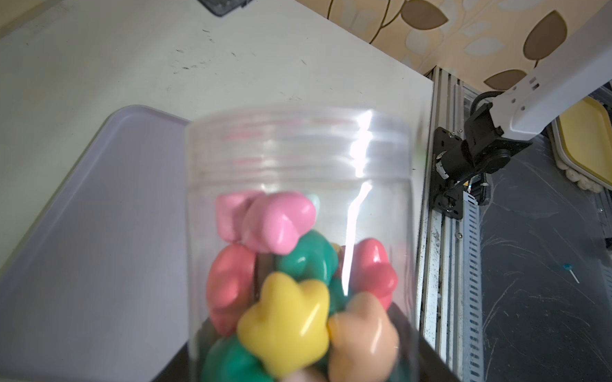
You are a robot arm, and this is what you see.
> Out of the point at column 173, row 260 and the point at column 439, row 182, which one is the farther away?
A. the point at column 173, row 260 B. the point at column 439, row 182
B
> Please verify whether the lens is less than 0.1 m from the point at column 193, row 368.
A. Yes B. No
A
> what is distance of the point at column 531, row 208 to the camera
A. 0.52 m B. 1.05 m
A
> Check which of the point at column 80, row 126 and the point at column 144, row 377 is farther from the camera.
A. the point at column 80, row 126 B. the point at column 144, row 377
A
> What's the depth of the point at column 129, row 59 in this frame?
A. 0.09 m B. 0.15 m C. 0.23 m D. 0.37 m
D
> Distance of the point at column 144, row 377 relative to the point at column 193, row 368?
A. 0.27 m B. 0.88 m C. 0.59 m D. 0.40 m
A
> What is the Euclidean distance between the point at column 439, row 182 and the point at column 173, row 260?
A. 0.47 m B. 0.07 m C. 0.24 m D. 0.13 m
A
